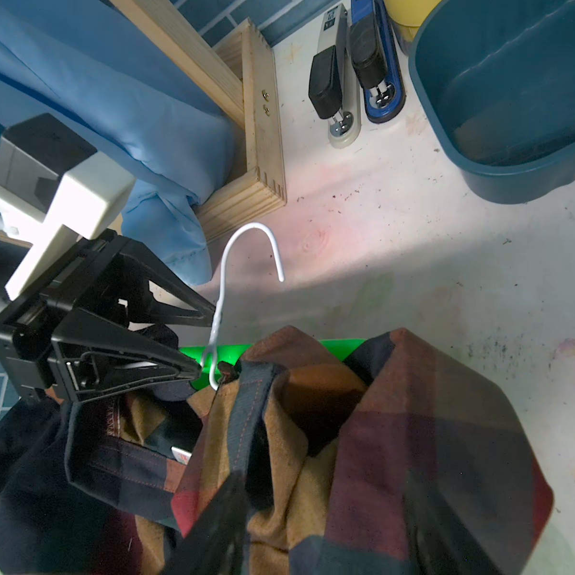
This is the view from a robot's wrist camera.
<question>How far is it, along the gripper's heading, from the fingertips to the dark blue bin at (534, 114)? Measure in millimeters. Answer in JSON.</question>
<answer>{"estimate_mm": 238}</answer>
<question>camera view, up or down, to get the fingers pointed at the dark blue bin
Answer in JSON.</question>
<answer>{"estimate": "up"}</answer>
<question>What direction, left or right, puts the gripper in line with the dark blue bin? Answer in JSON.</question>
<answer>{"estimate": "right"}</answer>
